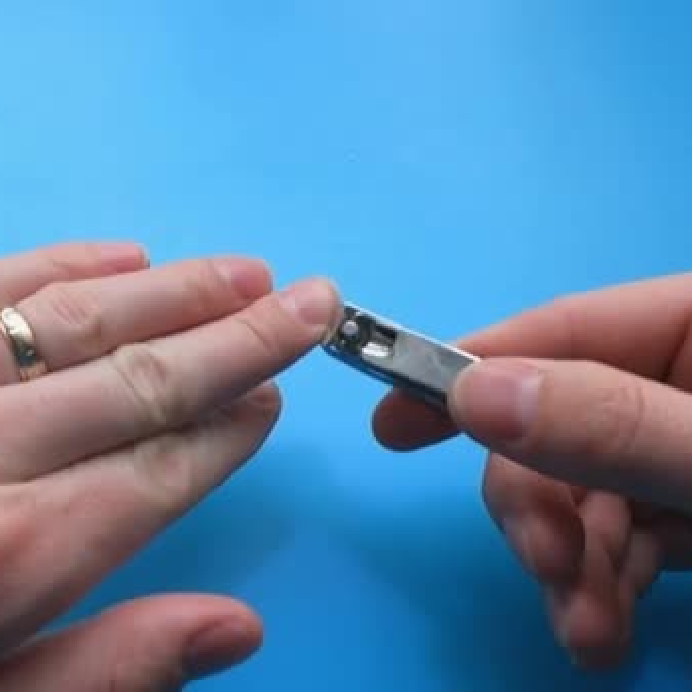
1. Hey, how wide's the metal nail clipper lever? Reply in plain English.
About 0.5 in.
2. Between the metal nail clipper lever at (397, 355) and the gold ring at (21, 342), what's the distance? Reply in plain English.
Looks like 3.4 in.
